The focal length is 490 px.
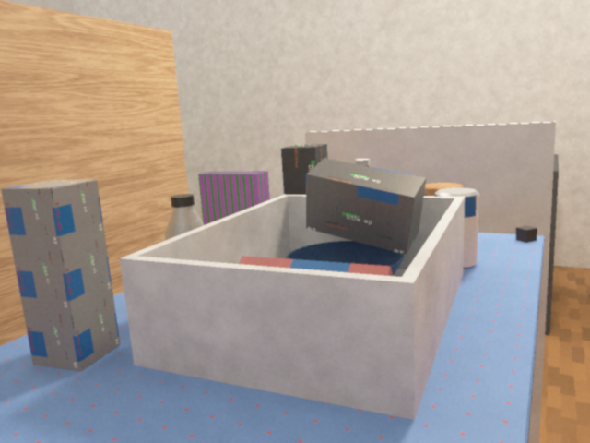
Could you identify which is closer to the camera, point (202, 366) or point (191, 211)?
point (202, 366)

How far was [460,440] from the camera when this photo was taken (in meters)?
0.383

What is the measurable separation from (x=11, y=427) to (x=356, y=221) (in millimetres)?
477

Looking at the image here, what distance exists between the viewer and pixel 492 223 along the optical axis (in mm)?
1166

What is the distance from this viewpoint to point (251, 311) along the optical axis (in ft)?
1.496

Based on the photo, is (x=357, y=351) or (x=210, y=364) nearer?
(x=357, y=351)

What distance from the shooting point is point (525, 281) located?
0.717m

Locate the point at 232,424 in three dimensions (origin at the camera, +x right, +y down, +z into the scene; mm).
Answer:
(-53, 172, 421)

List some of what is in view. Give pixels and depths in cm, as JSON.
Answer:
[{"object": "box", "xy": [364, 204], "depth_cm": 69.8}, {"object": "block", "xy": [526, 233], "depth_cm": 90.8}]

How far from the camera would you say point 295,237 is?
861 mm

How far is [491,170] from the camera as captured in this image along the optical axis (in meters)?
1.142

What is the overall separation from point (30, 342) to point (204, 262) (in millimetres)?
232

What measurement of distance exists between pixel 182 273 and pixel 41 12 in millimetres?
744

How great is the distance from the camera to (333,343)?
42.8cm

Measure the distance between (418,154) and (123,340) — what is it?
2.804 ft

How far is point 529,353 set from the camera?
1.670 ft

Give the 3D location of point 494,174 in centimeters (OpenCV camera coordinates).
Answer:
(46.1, -10.8, 114.1)

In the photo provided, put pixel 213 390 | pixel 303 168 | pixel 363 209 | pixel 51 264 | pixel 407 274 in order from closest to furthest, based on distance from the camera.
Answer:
pixel 407 274
pixel 213 390
pixel 51 264
pixel 363 209
pixel 303 168
